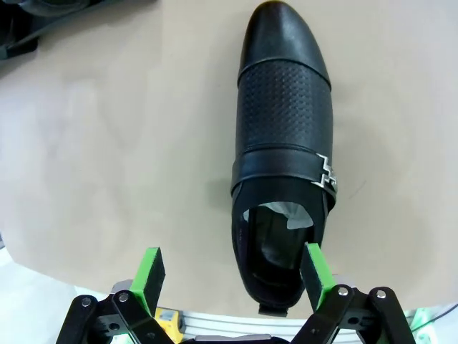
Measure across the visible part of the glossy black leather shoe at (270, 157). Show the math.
True size ~ 7.4 cm
Edge pixels: (236, 155), (330, 161)
Size in pixels = sqrt((330 - 236)**2 + (161 - 155)**2) = 94 px
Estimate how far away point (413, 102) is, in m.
0.216
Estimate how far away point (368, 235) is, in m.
0.260
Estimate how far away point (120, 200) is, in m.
0.314
